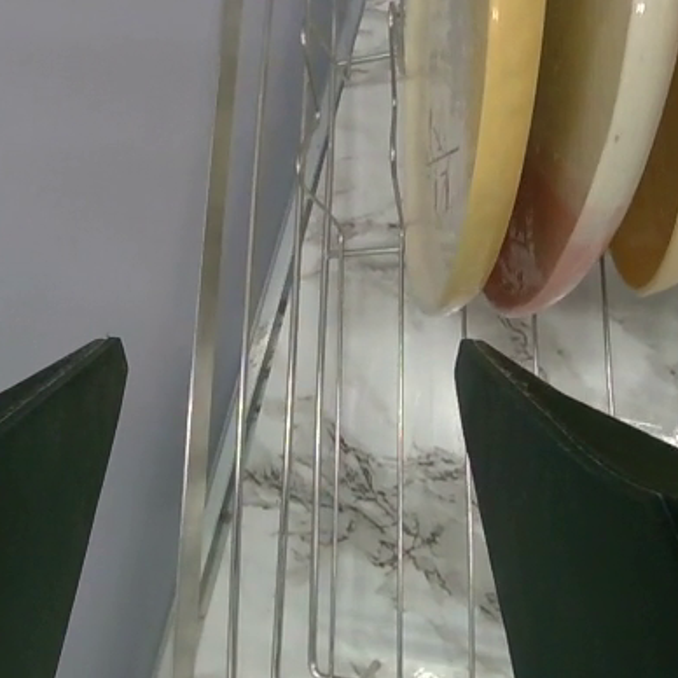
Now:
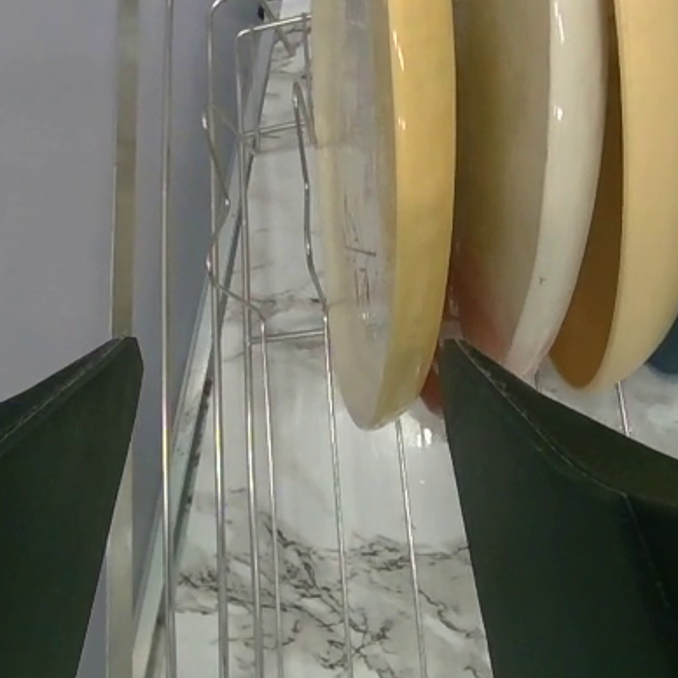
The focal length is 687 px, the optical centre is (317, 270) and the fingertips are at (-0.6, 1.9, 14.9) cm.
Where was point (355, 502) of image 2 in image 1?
[416, 415]
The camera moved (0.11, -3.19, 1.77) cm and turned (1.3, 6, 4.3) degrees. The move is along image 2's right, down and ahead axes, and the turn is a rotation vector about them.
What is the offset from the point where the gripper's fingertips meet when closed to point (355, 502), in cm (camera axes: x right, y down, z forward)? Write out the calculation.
Match in image 1: (416, 415)
Lens distortion: small
With the camera's turn undone = (416, 415) rotated by (-1.3, -6, -4.3) degrees = (355, 425)
Parallax in y = 425 − 502 = -77 px
Pixels from centre = 425 − 270 = 155 px
Depth = (focal length × move down − pixels from centre × move ahead) ÷ parallax = (687 × (-3.19) − 155 × 1.77) ÷ (-77) = (-2191.53 − 274.35) ÷ (-77) = -2465.88 ÷ (-77) = 32.0 cm
Right of the camera = (x − centre x) × depth ÷ focal length = (355 − 317) × 32.0 ÷ 687 = 1.8 cm
Down from the camera = (y − centre y) × depth ÷ focal length = (502 − 270) × 32.0 ÷ 687 = 10.8 cm
From the fingertips = (right, down, depth) − fingertips = (1.8, 10.8, 32.0) − (-0.6, 1.9, 14.9) = (2.4, 8.9, 17.1) cm
Would the fingertips close on that exact spot? no
